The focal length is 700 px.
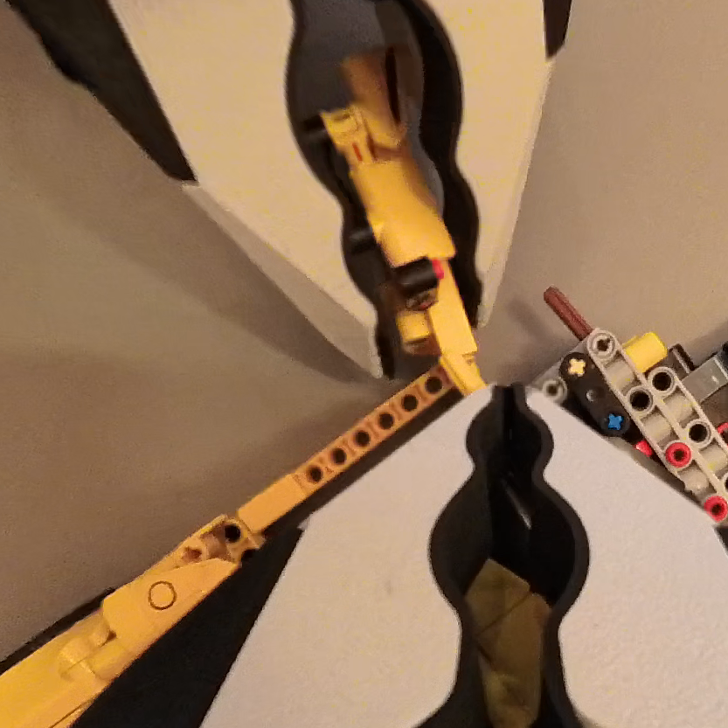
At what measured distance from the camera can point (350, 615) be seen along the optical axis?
0.08 m

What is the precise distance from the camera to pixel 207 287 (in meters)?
0.21

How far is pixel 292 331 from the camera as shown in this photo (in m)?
0.21

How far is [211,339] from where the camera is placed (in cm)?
21.0

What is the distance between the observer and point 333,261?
14.7 cm

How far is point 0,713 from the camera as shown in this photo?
16.4 centimetres

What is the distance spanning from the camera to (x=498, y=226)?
15.4 centimetres

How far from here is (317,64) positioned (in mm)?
205
